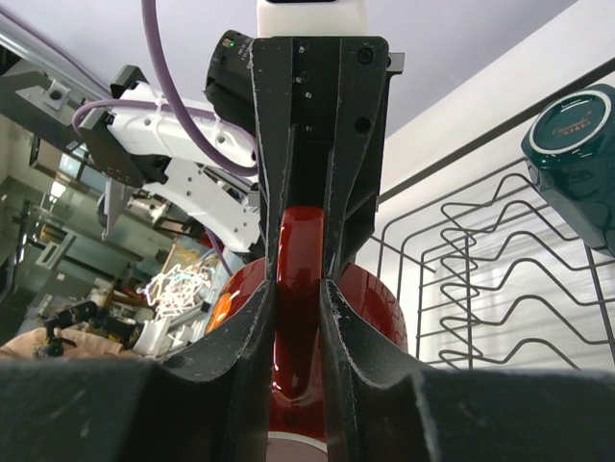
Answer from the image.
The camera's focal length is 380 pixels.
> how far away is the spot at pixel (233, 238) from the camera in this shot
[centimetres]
about 59.8 cm
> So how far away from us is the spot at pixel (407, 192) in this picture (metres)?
about 0.571 m
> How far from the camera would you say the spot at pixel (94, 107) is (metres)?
about 0.395 m
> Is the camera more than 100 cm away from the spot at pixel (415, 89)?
no
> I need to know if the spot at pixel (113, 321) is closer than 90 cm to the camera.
no
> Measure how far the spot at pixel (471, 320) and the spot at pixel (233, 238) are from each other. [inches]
about 14.6 in
